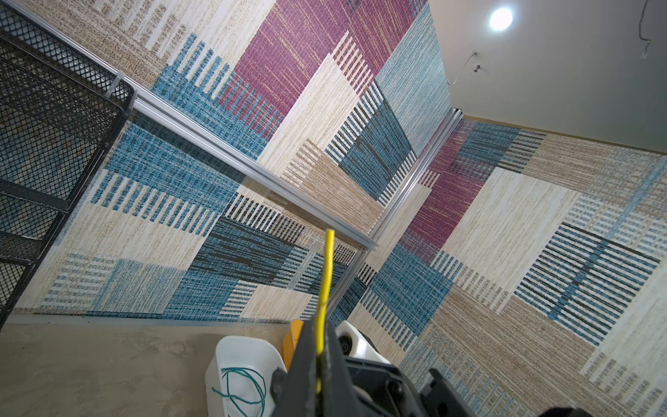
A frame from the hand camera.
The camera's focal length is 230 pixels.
(1) Which is nearer to us in this shot, the surface at (211,115) or the surface at (381,389)?
Solution: the surface at (381,389)
(2) Tell me how far into the scene the surface at (225,57) sits, measured from the camera. [cm]
Solution: 40.7 cm
(3) The surface at (173,60) — depth? [cm]
Solution: 37.1 cm
(4) is the surface at (538,132) further away than 100 cm from cam
Answer yes or no.
Solution: no
(5) Distance of the surface at (149,108) from the lens? [cm]
Solution: 34.7 cm
